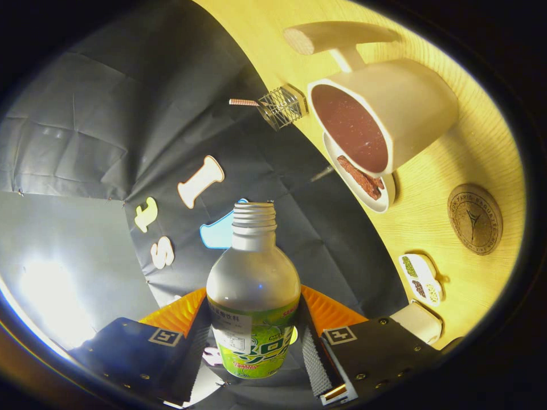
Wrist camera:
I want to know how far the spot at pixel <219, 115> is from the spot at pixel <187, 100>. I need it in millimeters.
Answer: 193 millimeters
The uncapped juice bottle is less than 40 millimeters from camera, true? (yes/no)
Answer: no
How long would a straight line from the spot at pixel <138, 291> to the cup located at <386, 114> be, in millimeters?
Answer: 1359 millimeters
